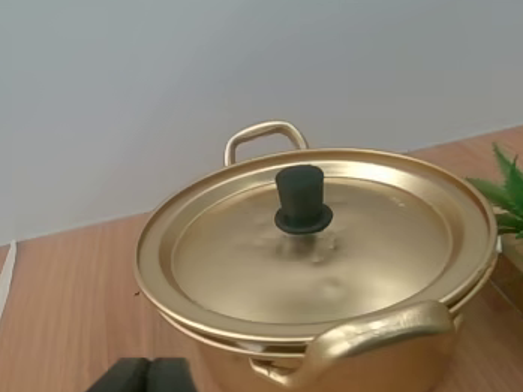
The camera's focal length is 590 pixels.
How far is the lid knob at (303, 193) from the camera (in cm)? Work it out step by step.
True size ≈ 3.2 cm
Edge pixels: (303, 165), (303, 234)
Apparent size = 234 - 165 = 69 px
Distance from the camera = focal length * true size / apparent size = 590 * 3.2 / 69 = 27.4 cm
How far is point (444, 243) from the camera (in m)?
0.257
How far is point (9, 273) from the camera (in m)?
0.462
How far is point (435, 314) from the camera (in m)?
0.202
